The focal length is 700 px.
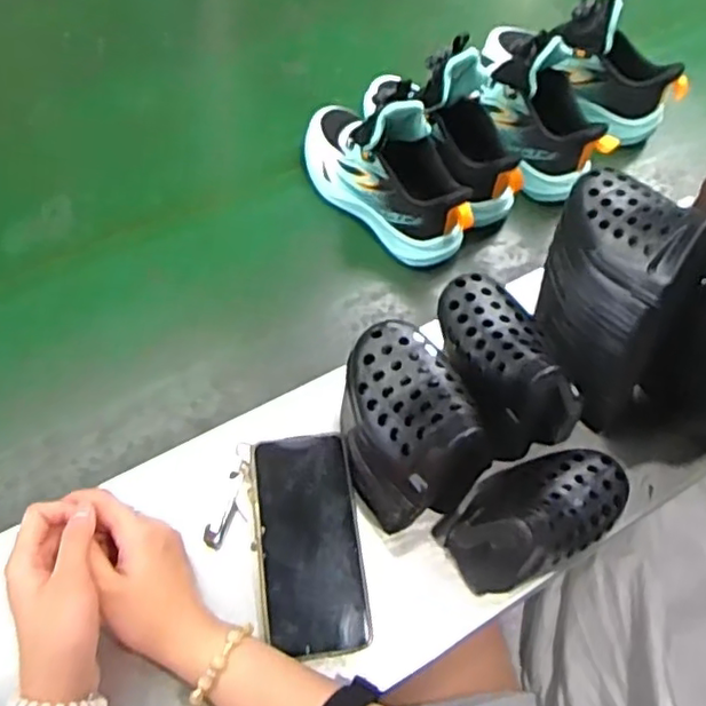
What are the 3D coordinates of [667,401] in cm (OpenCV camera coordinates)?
(27.0, 4.1, 59.4)

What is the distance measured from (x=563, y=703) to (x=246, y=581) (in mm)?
531

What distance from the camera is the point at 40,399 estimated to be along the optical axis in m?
0.599

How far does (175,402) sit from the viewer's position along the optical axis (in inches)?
23.87

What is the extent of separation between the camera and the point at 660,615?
2.724 ft

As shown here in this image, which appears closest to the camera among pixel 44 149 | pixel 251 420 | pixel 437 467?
pixel 437 467

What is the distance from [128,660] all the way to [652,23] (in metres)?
0.949

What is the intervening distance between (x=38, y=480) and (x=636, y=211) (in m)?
0.510

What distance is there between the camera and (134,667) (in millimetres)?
483

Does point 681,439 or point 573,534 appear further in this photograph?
point 681,439

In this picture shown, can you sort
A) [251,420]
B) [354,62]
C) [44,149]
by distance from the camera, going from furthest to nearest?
[354,62], [44,149], [251,420]

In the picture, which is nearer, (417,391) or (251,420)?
(417,391)

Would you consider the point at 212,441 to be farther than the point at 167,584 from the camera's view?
Yes

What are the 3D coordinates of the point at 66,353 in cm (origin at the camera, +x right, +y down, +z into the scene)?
(-25.3, 0.0, 62.1)

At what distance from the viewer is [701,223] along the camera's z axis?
0.469 meters

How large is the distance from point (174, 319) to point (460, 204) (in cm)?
28.6

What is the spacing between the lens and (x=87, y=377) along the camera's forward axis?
0.615 meters

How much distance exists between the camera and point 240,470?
542mm

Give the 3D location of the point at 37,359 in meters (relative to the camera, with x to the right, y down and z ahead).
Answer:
(-0.276, 0.006, 0.614)

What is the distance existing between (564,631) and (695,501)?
0.883 ft

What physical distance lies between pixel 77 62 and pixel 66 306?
13.26 inches

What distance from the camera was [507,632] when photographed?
0.939 metres

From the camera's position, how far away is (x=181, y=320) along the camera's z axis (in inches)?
25.64
